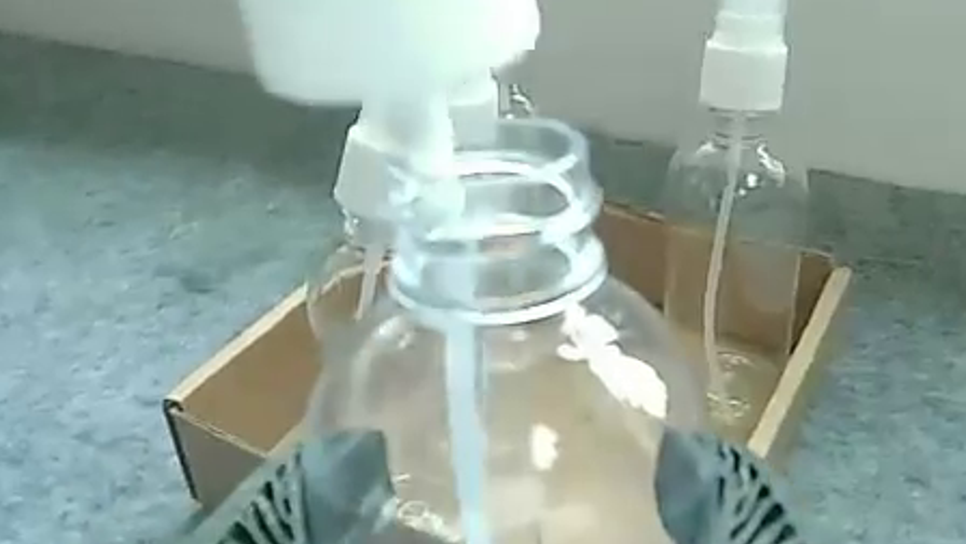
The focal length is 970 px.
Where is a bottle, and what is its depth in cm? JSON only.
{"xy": [734, 197], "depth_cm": 27.4}
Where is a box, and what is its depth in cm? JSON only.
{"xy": [236, 409], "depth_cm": 28.6}
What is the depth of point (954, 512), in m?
0.284
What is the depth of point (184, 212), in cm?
43.1
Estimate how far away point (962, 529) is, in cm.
27.9
